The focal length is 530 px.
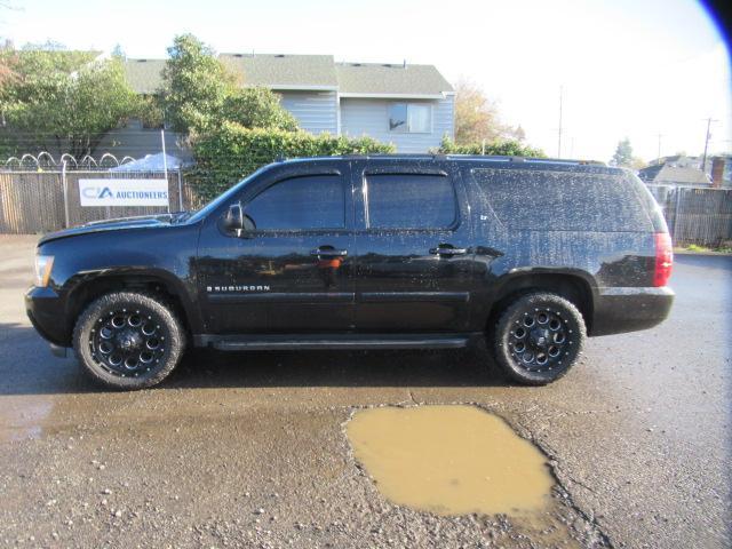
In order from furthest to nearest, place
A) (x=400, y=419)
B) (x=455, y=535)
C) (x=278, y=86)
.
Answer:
(x=278, y=86)
(x=400, y=419)
(x=455, y=535)

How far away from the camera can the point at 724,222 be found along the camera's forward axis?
14.8 m

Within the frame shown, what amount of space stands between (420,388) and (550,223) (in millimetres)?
1755

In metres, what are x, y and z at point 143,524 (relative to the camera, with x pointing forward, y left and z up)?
(2.64, 1.10, -1.23)

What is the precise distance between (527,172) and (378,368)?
2.17m

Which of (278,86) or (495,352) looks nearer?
(495,352)

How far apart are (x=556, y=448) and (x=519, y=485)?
549 mm

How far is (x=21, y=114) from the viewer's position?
64.1 ft

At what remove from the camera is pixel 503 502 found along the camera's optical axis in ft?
9.41

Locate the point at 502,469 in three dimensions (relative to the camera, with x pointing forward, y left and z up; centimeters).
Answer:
(320, -82, -117)

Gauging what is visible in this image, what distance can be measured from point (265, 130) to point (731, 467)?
13407mm

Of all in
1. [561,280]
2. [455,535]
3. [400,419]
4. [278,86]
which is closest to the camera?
[455,535]

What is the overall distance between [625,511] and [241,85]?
20326mm

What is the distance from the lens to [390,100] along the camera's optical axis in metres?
23.1

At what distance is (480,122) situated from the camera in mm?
43062

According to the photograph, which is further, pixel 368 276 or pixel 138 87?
pixel 138 87

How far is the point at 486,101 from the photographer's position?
4438cm

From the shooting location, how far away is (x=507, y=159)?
458 centimetres

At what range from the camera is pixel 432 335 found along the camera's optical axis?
452 centimetres

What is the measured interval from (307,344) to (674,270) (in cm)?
949

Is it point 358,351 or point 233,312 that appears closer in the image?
point 233,312

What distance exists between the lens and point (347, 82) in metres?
23.4

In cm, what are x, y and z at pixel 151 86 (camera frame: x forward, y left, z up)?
(2222, 893, 783)
